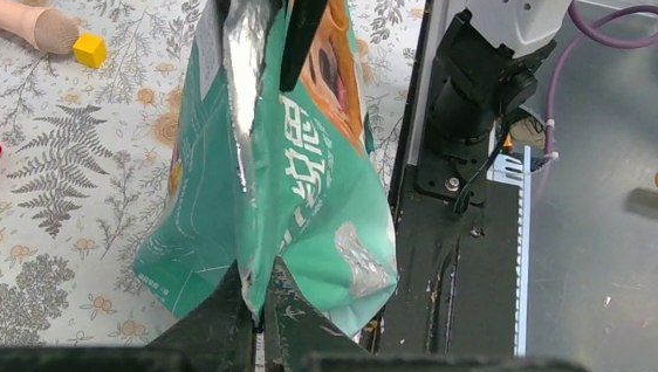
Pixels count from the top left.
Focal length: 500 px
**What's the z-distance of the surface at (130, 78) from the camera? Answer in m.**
Its depth is about 0.549 m.

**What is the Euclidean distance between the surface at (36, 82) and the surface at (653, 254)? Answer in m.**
That's roughly 0.672 m.

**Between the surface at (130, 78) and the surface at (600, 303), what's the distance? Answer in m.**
Roughly 0.532 m in a straight line.

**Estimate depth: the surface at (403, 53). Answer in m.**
0.628 m or so.

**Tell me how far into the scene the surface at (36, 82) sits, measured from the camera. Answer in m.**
0.528 m, roughly.

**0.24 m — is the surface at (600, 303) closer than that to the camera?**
No

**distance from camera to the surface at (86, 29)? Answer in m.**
0.575 m, roughly.

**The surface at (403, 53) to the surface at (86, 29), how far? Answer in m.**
Around 0.382 m, point to point.

